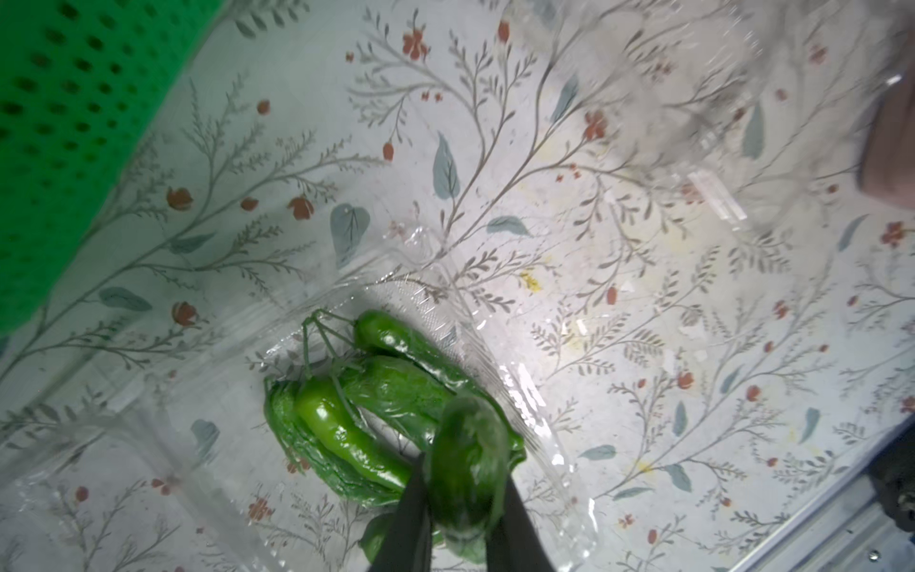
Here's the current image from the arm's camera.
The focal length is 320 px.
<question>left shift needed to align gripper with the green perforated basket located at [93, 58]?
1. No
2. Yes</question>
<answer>2</answer>
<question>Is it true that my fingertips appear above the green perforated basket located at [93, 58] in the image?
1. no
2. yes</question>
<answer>1</answer>
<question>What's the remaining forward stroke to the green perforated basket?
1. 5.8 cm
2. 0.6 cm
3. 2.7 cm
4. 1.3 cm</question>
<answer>1</answer>
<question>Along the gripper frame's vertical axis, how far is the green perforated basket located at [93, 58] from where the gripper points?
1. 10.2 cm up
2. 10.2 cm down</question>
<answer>1</answer>
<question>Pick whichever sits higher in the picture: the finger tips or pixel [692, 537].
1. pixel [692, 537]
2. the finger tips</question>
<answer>2</answer>
